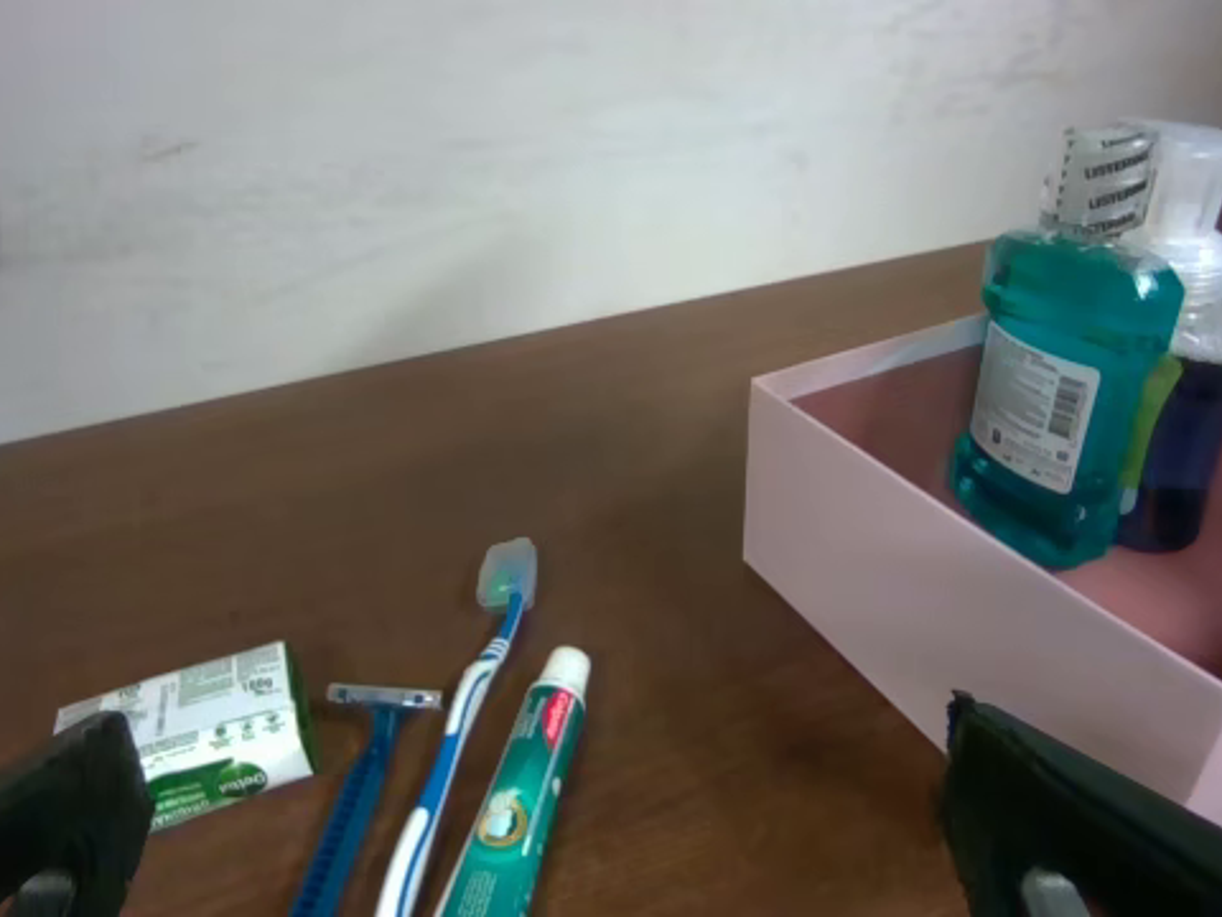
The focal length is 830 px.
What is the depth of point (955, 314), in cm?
59.7
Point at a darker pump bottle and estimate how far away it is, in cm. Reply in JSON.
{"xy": [1197, 419], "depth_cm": 32.4}
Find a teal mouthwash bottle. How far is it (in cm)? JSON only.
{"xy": [1057, 383], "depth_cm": 32.1}
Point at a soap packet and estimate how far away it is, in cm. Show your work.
Position in the image: (204, 727)
Edge pixels: (166, 674), (212, 812)
Size in the image = √((212 − 166)² + (812 − 674)²) = 145 px
True size ≈ 5.4 cm
Depth = focal length × true size ÷ size in the image = 830 × 5.4 ÷ 145 = 30.9 cm
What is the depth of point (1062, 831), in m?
0.073
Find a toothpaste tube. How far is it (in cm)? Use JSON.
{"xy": [525, 790], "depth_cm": 26.6}
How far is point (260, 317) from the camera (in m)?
0.579
